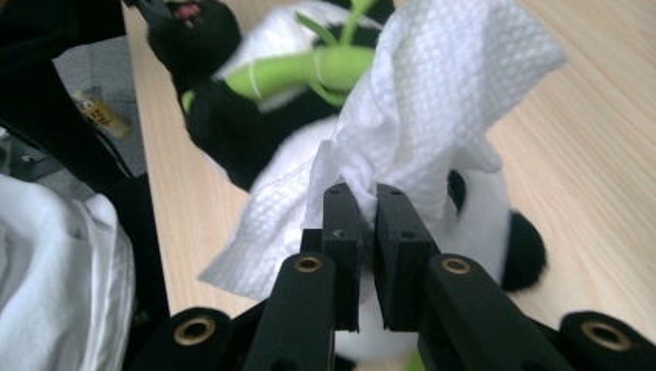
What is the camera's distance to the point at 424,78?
0.368 feet

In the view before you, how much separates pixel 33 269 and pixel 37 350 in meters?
0.07

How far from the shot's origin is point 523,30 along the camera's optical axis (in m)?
0.11

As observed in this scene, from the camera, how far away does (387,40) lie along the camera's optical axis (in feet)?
0.37

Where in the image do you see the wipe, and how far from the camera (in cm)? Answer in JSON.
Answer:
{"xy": [432, 99], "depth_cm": 11.1}

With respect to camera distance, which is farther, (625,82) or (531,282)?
(625,82)

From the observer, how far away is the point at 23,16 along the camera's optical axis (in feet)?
1.11

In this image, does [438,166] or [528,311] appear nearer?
[438,166]

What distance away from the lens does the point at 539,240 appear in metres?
0.21

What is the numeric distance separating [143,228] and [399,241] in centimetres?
36.8

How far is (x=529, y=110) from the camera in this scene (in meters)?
0.25

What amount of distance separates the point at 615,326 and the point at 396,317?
3.9 centimetres

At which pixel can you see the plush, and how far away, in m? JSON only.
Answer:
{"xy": [232, 122], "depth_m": 0.162}

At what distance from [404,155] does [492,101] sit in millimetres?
39

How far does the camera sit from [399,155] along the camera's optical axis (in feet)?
0.38

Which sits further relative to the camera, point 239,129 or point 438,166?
point 239,129

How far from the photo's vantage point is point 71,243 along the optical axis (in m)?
0.30

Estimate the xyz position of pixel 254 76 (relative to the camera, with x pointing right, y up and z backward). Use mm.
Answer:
(-35, 53, -162)

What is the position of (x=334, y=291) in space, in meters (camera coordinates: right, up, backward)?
(0.002, -0.020, -0.064)
